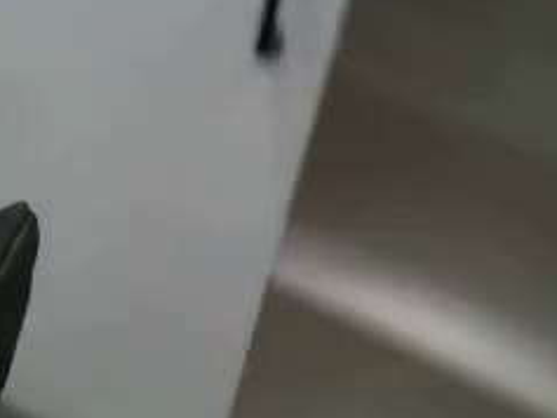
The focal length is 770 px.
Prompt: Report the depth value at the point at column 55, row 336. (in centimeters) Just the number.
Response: 74.9

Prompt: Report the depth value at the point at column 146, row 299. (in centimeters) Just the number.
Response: 67.1

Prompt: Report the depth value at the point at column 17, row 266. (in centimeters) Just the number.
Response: 11.3

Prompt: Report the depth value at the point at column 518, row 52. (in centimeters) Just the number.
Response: 89.0

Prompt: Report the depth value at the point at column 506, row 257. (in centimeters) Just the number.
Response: 68.7

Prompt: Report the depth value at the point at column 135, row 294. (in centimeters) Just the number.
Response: 67.6

